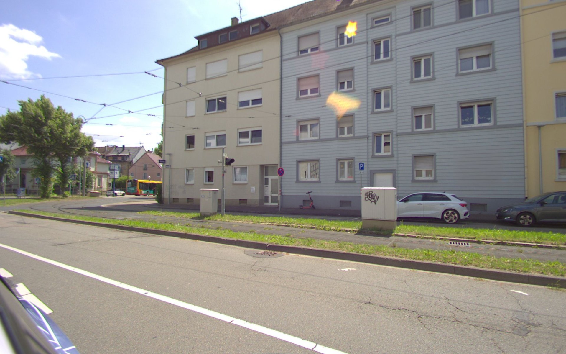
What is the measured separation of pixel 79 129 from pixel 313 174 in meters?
31.2

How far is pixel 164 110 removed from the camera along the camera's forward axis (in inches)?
1104

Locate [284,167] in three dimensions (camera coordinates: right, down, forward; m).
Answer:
(0.36, -0.55, 19.89)

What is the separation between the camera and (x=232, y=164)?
24274mm

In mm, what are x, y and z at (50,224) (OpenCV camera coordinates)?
(-7323, 1527, 9455)

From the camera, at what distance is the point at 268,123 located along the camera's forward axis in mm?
22812

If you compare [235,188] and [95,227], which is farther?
[235,188]

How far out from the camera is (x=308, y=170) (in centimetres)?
2136

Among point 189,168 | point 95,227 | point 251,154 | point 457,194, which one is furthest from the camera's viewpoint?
point 189,168

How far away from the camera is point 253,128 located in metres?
23.6

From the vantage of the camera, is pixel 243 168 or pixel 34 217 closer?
pixel 34 217

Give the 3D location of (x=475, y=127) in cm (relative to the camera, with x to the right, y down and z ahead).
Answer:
(1114, -264, 1662)

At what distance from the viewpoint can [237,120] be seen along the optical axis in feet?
79.3

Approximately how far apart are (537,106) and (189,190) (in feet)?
80.7

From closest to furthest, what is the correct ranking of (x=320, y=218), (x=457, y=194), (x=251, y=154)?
(x=320, y=218)
(x=457, y=194)
(x=251, y=154)

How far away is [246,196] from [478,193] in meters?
15.6

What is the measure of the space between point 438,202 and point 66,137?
40056 millimetres

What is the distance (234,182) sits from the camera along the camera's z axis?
24.1 m

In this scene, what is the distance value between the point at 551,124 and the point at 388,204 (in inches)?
472

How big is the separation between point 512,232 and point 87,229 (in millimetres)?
11780

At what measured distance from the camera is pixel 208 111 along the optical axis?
84.1 feet

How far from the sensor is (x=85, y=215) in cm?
1235

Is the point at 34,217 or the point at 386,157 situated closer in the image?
the point at 34,217
